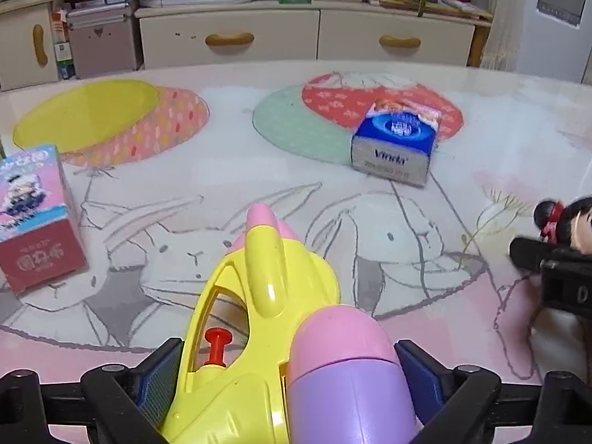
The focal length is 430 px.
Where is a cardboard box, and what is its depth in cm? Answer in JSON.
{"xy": [394, 140], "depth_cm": 24.3}
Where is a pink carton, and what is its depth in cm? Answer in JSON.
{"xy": [34, 240], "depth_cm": 16.6}
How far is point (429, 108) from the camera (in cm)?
32.0
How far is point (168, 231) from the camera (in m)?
0.208
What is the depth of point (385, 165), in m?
0.246
